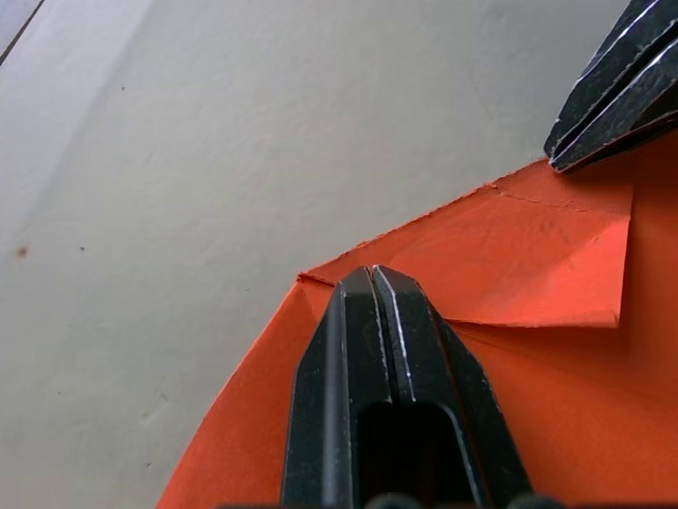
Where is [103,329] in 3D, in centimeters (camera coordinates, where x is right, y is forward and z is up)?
(-6.3, 11.0, -2.0)

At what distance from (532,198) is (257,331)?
0.077 metres

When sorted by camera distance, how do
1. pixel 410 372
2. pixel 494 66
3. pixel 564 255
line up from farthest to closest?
pixel 494 66
pixel 564 255
pixel 410 372

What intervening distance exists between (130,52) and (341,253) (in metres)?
0.105

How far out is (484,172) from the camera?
115mm

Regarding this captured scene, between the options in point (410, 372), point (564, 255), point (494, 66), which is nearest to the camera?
point (410, 372)

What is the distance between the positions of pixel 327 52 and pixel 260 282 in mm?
78

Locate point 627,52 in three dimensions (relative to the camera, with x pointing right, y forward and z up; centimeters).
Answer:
(6.5, 9.3, 4.5)

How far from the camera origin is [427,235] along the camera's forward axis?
108 millimetres

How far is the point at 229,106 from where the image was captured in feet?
0.428

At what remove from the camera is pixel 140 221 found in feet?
0.394

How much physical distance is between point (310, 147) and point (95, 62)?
8.7cm

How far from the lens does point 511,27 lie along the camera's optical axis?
127 mm

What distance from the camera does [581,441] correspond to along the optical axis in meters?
0.083

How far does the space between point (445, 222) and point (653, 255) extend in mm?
47

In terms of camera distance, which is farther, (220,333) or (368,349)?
(220,333)

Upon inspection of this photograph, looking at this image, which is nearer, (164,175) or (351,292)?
(351,292)

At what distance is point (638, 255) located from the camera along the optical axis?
0.308ft

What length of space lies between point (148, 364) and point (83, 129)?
0.270 ft

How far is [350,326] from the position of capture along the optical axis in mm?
68

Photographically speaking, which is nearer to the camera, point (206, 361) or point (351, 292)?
point (351, 292)

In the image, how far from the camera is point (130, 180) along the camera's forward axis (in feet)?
0.411

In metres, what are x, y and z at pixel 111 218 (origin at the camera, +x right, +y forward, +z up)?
(-0.067, 0.122, 0.010)
